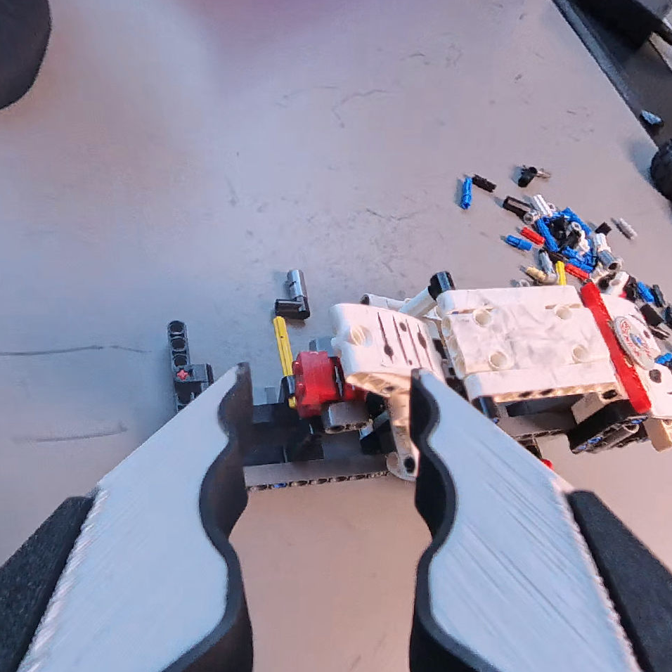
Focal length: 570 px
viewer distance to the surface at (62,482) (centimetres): 19
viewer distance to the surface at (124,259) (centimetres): 26
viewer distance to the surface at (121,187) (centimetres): 28
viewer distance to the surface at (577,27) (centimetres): 58
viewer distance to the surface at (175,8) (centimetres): 37
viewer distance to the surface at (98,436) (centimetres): 21
